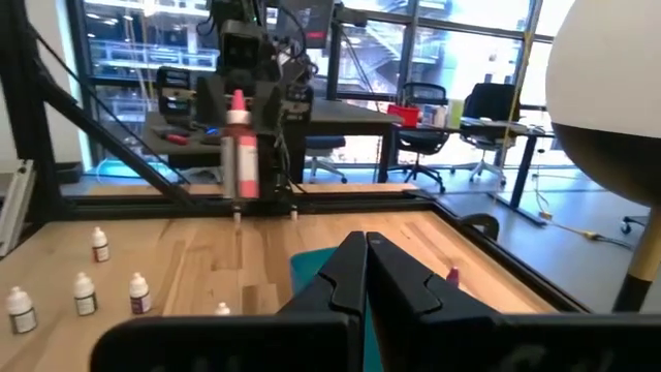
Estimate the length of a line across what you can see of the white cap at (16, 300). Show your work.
Physical size ≈ 2.6 cm
Edges: (11, 289), (23, 312)
Size in pixels = sqrt((23 - 11)^2 + (312 - 289)^2) = 26 px
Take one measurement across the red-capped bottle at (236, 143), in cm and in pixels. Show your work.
Physical size ≈ 3.7 cm
Edges: (222, 144), (257, 143)
Size in pixels = sqrt((257 - 222)^2 + (144 - 143)^2) = 35 px
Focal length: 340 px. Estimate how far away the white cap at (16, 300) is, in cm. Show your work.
Depth = focal length * physical size / size in pixels = 340 * 2.6 / 26 = 34.0 cm
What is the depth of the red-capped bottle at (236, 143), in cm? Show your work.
Depth = focal length * physical size / size in pixels = 340 * 3.7 / 35 = 35.9 cm
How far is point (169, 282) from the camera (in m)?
0.43
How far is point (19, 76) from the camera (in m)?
0.49
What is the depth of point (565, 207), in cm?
319.0
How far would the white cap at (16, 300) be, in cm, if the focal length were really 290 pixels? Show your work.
Depth = focal length * physical size / size in pixels = 290 * 2.6 / 26 = 29.0 cm
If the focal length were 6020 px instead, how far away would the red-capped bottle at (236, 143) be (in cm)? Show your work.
Depth = focal length * physical size / size in pixels = 6020 * 3.7 / 35 = 636.4 cm
